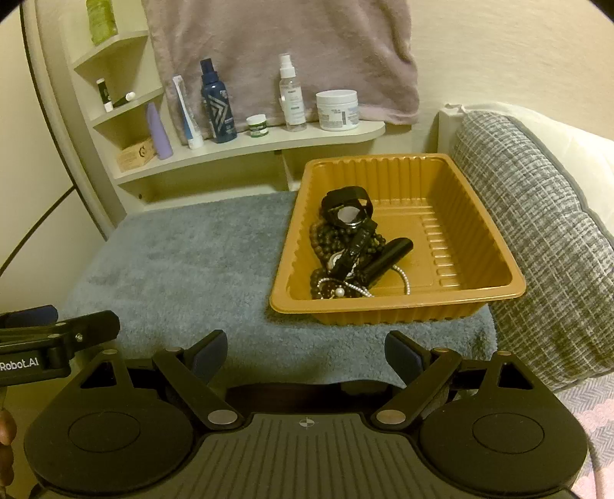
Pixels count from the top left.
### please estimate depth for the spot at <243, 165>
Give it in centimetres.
52.1 cm

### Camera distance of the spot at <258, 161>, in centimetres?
51.2 cm

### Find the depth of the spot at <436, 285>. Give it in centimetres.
28.4 cm

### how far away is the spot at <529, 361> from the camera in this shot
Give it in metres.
0.209 m

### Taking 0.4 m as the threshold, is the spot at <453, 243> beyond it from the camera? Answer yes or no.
no

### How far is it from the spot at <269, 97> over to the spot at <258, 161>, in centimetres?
13.1 cm

